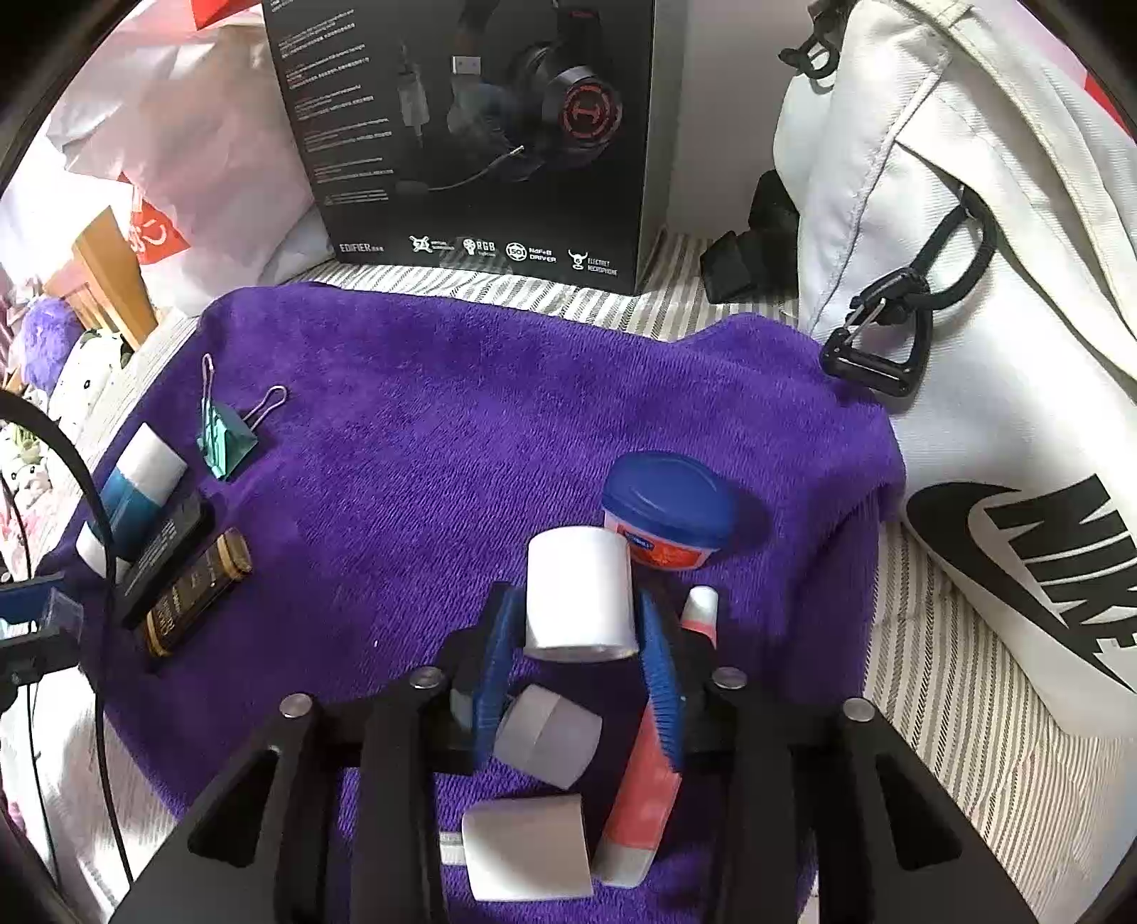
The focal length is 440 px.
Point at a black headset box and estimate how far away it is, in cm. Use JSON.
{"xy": [503, 136], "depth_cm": 15.0}
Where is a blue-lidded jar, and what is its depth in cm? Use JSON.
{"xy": [673, 511], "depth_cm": 10.8}
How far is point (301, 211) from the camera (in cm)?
20.9
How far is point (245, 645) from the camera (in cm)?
11.8
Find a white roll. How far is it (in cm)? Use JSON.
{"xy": [578, 595], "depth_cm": 10.3}
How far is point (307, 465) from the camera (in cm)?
15.6
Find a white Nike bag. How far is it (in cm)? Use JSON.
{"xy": [878, 175], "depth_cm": 7.4}
